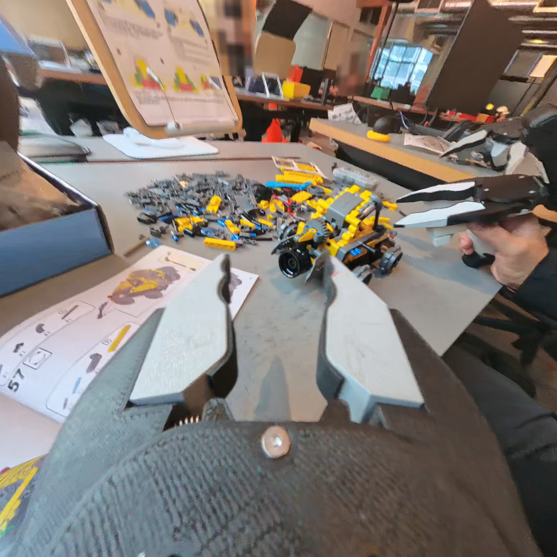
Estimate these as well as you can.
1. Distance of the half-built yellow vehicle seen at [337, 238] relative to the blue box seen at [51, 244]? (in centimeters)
27.0 cm
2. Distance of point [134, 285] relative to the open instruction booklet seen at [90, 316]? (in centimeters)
4.9 cm
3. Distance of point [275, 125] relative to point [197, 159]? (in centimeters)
310.9 cm
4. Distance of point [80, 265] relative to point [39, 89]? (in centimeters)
176.9 cm
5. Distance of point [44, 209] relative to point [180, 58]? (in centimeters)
45.5 cm
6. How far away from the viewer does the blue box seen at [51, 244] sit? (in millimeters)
204 mm
